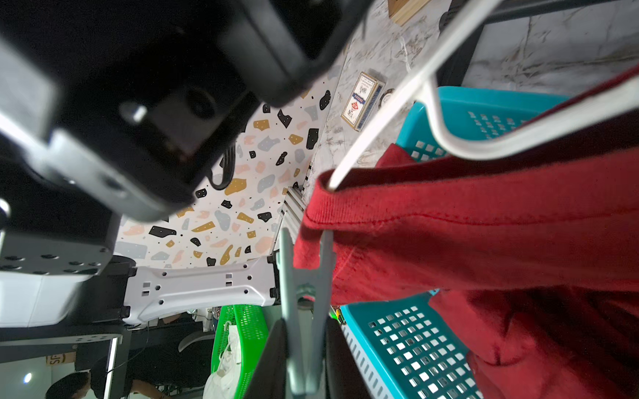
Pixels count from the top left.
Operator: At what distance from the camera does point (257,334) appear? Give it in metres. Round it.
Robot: About 0.66 metres from the camera.
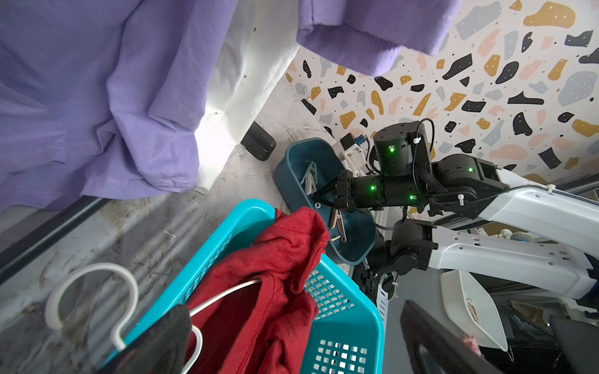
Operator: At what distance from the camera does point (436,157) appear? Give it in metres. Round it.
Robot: About 0.62 metres from the camera.
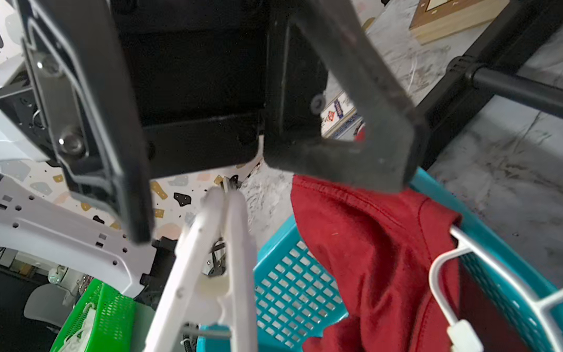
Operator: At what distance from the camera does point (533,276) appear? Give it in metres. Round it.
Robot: About 0.17 metres from the camera.
